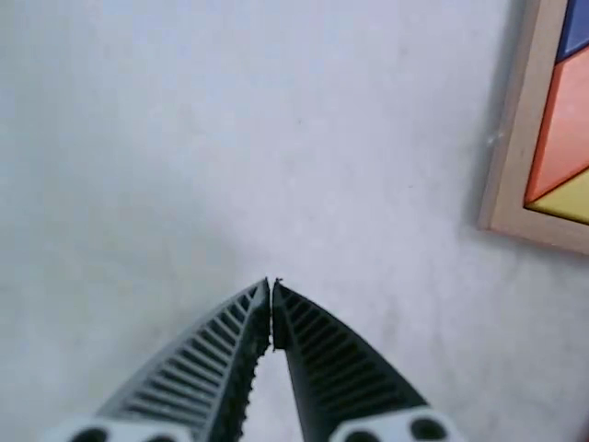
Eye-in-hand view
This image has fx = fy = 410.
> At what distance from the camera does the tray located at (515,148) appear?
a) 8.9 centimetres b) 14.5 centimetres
b
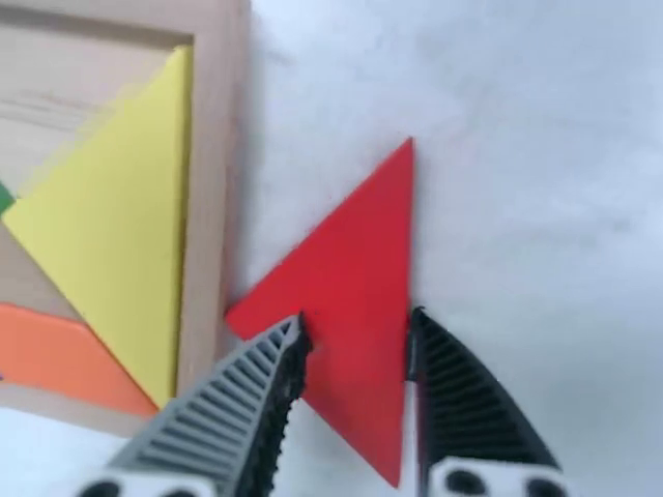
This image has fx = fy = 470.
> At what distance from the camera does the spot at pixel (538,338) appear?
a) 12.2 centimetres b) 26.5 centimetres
a
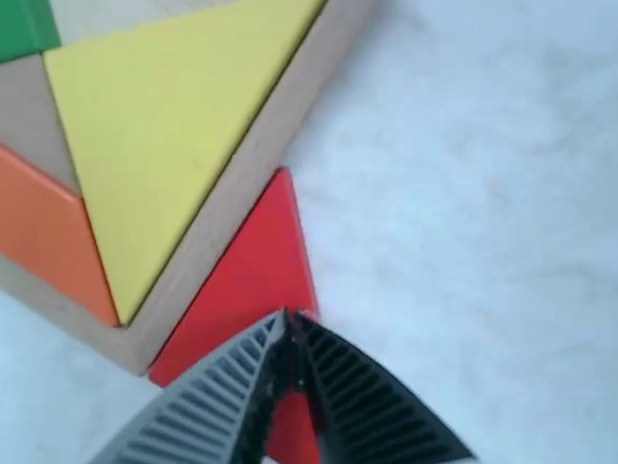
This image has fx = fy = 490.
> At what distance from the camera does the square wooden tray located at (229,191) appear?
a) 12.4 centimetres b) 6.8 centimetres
a
